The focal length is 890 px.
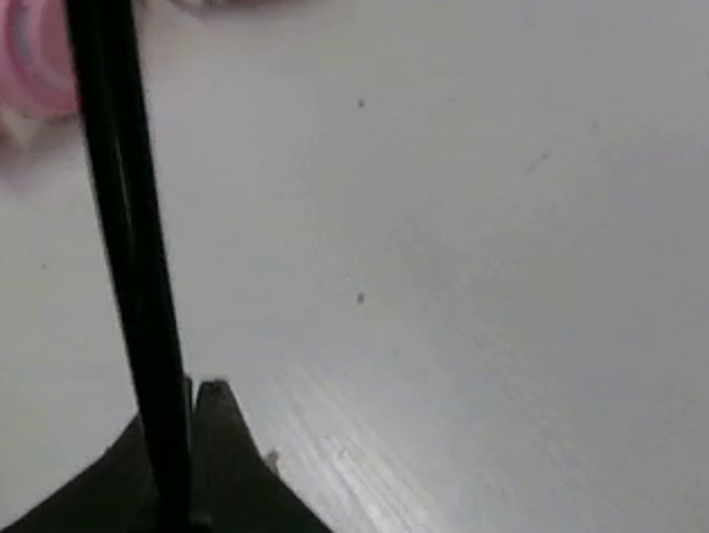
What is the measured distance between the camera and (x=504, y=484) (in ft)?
1.176

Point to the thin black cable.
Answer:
[104,89]

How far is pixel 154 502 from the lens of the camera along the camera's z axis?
0.089 meters

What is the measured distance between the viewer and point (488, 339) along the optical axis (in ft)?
1.304

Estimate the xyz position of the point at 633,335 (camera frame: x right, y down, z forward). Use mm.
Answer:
(114, 29, 385)

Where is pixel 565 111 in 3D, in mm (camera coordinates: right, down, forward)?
(104, -77, 463)

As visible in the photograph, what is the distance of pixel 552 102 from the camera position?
18.48 inches

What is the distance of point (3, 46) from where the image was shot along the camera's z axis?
47.8 cm

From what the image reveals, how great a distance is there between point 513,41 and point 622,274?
0.532ft

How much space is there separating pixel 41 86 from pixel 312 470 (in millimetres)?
285

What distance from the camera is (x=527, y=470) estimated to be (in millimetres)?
360

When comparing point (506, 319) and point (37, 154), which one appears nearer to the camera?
point (506, 319)

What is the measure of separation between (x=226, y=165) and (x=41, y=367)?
15.1cm

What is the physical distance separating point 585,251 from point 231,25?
280 mm

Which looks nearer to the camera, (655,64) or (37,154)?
(655,64)

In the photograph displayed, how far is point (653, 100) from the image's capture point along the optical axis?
456 mm

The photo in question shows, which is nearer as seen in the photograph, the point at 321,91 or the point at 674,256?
the point at 674,256

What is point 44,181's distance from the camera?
52.3cm
